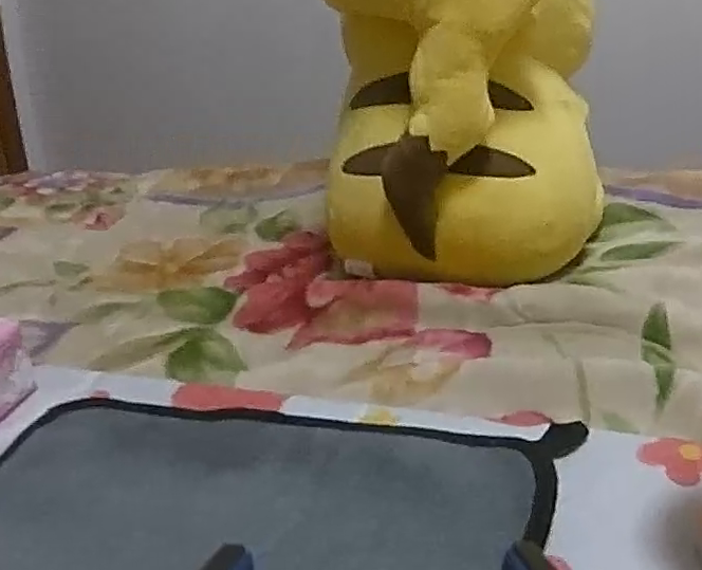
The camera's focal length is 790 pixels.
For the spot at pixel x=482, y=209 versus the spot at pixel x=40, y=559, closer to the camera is the spot at pixel x=40, y=559.
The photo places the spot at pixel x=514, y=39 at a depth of 24 in.
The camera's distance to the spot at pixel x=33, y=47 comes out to 73 in.
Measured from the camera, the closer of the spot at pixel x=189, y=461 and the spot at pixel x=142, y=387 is the spot at pixel x=189, y=461.
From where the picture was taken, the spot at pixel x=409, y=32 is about 23 in away.
